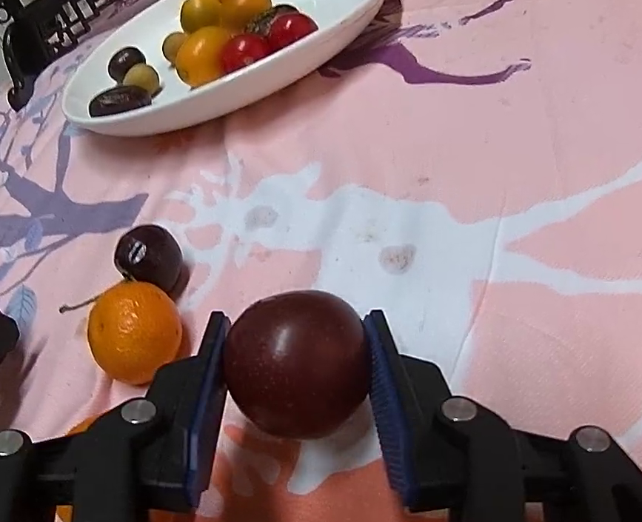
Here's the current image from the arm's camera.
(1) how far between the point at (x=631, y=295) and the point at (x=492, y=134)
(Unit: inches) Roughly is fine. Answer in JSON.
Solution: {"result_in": 4}
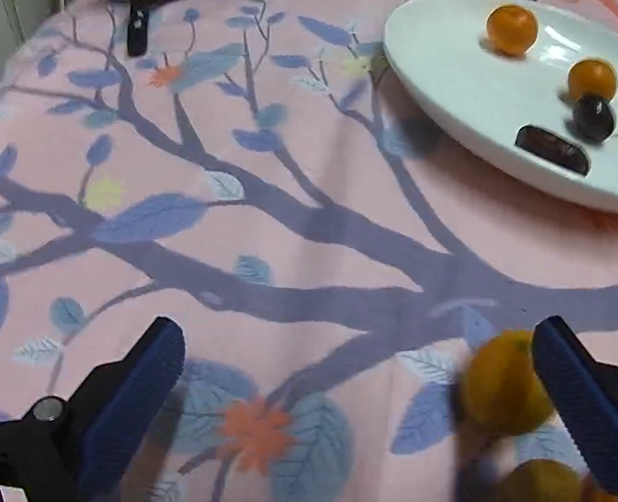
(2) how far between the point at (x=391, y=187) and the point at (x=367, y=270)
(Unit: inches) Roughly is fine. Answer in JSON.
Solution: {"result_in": 2}
